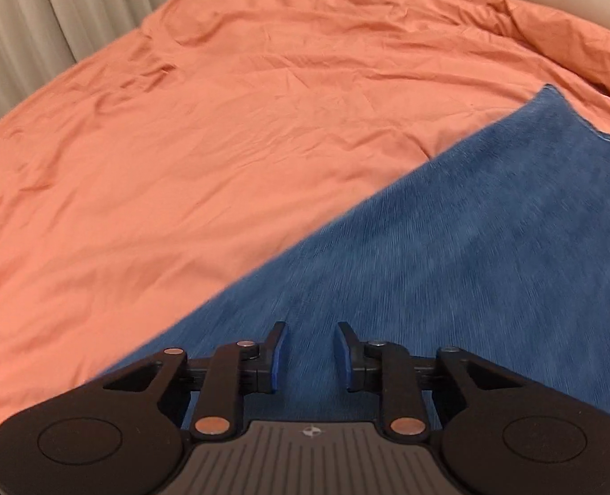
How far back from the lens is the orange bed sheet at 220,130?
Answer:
30.9 cm
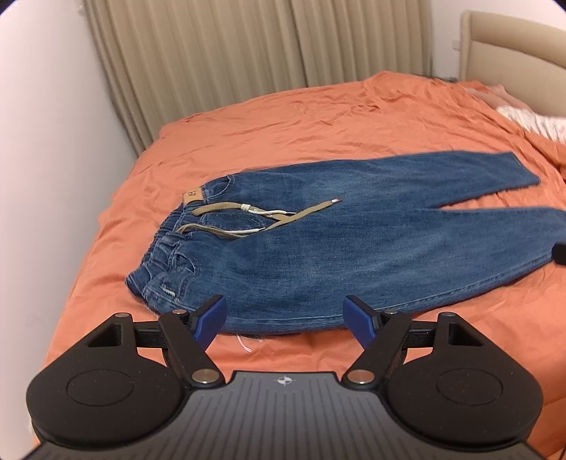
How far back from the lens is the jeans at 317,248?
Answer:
40.3 cm
